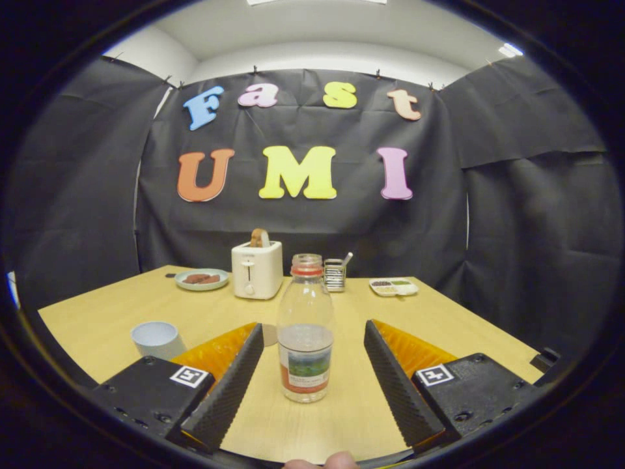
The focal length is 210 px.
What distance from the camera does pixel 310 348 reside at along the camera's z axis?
0.181 metres

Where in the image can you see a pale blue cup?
[155, 339]

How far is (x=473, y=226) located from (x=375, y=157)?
2.092ft

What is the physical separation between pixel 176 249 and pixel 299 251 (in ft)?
2.156

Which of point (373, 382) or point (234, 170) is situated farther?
point (234, 170)

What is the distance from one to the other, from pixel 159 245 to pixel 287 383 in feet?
3.756

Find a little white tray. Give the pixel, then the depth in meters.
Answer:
(393, 287), 0.634 meters

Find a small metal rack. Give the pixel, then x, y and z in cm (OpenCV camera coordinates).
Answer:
(335,273), at (7.4, 14.5, 67.3)

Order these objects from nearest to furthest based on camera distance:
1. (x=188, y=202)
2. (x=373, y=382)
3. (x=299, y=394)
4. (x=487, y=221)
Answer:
(x=299, y=394), (x=373, y=382), (x=487, y=221), (x=188, y=202)

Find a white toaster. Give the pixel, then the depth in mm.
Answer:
(258, 270), 571 mm

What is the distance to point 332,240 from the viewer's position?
0.924 m

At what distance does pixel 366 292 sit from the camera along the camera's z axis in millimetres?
643

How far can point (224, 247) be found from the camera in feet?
3.088

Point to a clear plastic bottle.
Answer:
(305, 332)

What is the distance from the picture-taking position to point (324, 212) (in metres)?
0.929

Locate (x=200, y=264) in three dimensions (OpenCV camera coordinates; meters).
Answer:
(-0.553, 0.167, 0.946)

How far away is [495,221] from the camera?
2.381 ft

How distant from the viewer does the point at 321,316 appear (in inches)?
7.36

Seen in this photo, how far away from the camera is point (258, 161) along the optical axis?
3.151ft

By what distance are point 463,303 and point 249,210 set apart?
1.214 meters

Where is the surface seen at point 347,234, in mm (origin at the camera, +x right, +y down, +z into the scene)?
(152, -2, 923)

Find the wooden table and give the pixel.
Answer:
(463, 325)

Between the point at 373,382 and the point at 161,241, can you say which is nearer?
the point at 373,382
